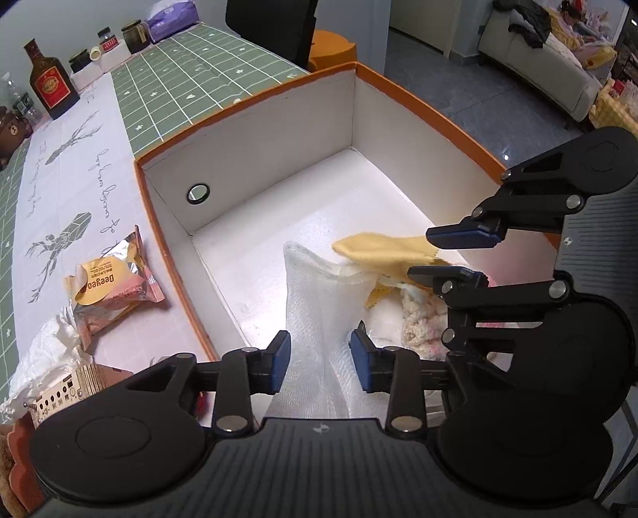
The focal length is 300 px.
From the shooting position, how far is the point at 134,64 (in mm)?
524

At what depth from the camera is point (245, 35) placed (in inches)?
21.86

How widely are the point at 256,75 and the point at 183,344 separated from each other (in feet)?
1.394

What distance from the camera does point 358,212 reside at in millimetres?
293

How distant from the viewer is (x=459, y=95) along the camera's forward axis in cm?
152.3

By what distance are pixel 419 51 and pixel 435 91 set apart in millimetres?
647

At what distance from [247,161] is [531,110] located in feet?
7.305

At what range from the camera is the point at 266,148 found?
0.858 ft

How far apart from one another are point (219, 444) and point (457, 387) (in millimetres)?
64

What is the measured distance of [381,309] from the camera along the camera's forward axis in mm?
241

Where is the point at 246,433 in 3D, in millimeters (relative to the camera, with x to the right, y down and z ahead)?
(-16, 38, 58)

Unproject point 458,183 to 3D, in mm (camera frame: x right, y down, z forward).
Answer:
(113, -67, 218)

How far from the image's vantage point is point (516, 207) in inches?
4.59

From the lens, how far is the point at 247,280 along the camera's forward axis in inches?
10.52

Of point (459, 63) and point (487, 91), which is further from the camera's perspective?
point (459, 63)

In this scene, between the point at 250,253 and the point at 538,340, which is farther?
the point at 250,253

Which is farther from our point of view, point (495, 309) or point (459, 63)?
point (459, 63)
